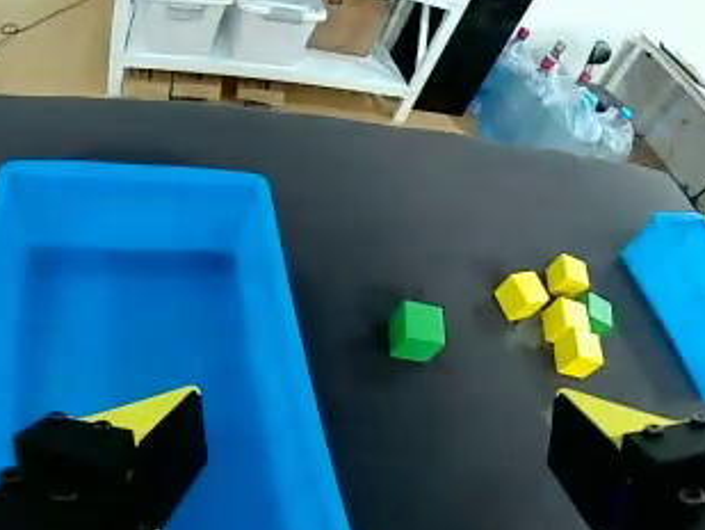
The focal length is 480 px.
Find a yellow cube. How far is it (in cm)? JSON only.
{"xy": [519, 295], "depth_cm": 38.7}
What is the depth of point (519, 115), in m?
1.890
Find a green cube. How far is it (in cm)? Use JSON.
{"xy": [416, 325], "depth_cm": 31.8}
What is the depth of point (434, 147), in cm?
52.5
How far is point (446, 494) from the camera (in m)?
0.269
